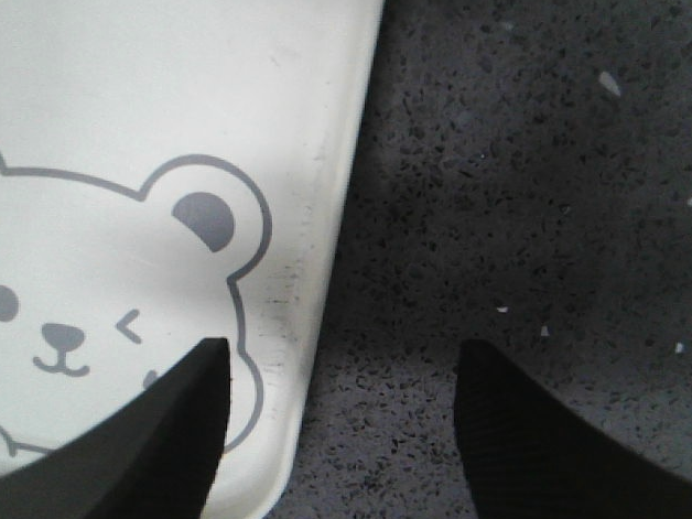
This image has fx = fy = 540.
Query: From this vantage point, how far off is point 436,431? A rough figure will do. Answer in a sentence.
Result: From the viewpoint of this photo, point 436,431 is 163 mm away.
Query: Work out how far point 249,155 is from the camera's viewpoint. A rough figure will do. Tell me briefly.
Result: In camera coordinates, point 249,155 has a depth of 139 mm.
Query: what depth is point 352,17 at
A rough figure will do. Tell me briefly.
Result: Point 352,17 has a depth from the camera of 129 mm.
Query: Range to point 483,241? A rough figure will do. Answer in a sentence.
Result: Relative to the camera, point 483,241 sits at a depth of 148 mm.
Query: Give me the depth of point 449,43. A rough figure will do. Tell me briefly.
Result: Along the camera's viewing axis, point 449,43 is 133 mm out.
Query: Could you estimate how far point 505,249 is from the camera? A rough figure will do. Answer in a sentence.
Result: From where the picture was taken, point 505,249 is about 148 mm away.
